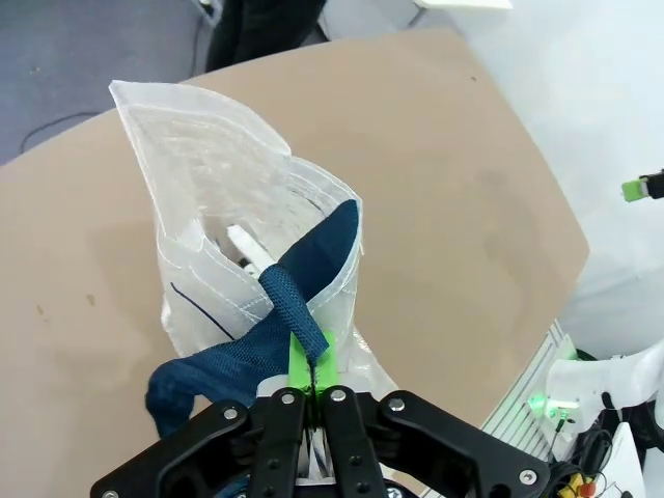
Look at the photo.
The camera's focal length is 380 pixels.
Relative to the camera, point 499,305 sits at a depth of 52.4 centimetres.
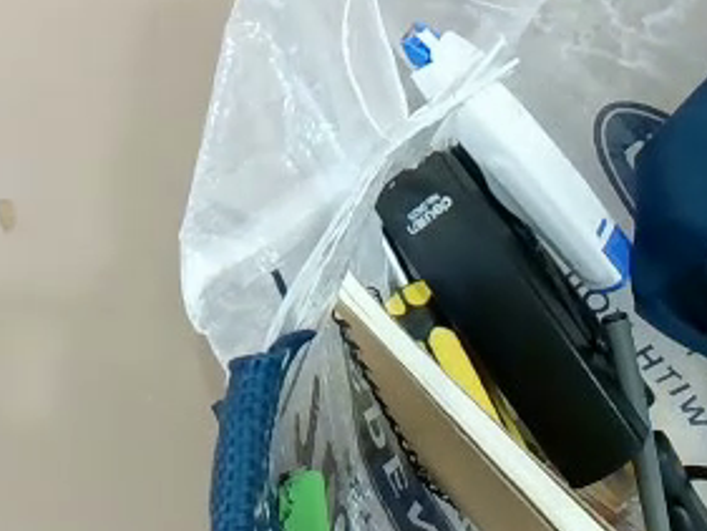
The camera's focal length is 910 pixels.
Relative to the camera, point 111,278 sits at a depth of 32.7 centimetres.
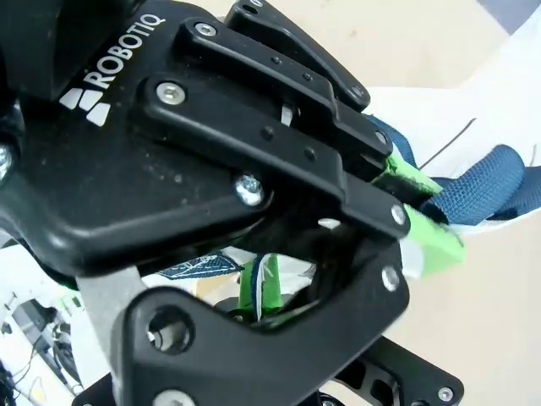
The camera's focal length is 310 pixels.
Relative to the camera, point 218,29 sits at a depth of 7.5 centimetres.
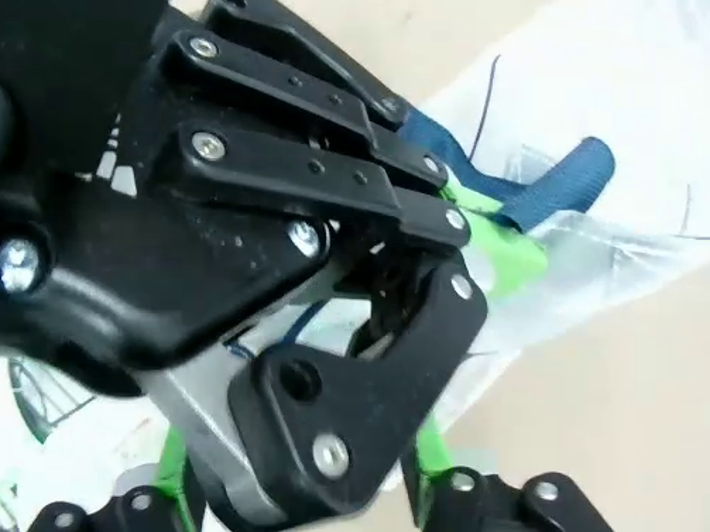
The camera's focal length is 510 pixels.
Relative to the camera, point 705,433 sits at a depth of 35.1 centimetres.
